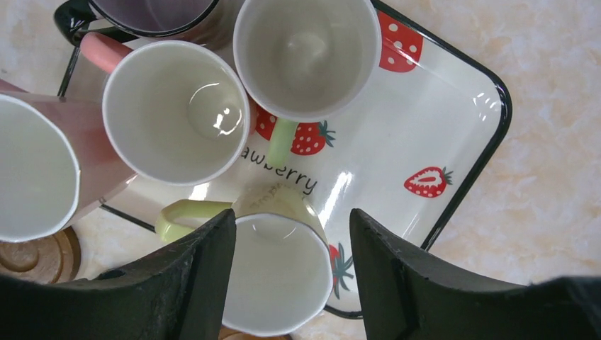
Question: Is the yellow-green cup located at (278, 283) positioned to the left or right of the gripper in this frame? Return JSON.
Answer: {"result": "left"}

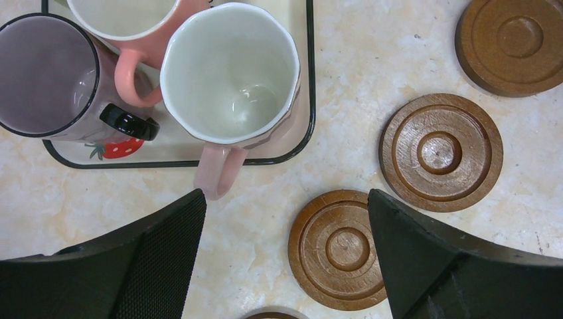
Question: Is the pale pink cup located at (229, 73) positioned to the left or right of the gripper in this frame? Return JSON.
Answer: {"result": "left"}

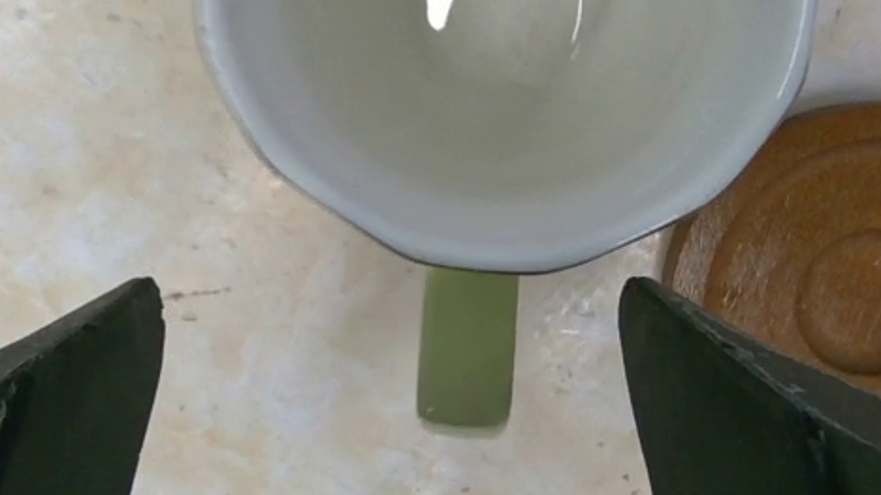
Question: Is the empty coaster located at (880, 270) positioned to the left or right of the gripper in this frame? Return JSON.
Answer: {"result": "right"}

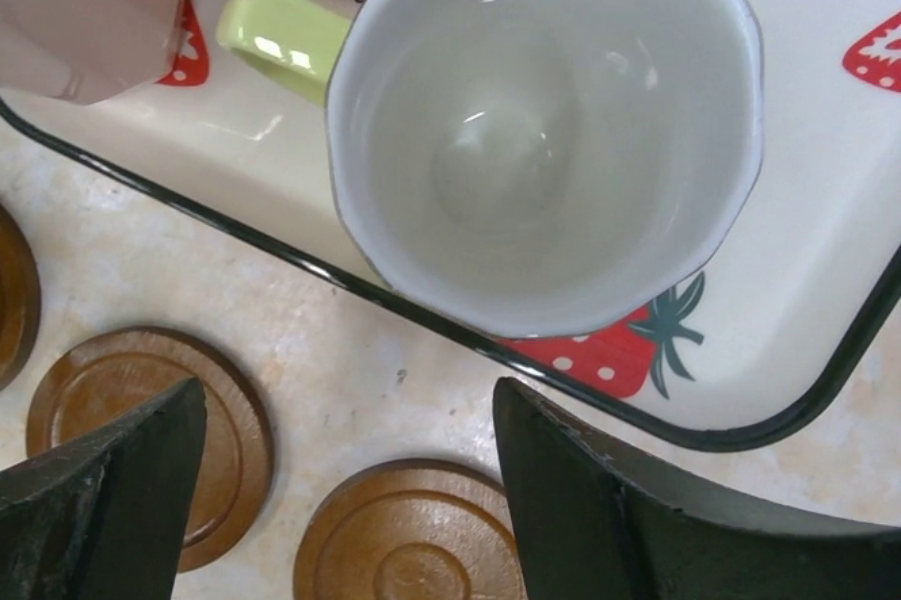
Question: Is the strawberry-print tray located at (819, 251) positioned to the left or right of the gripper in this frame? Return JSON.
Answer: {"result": "right"}

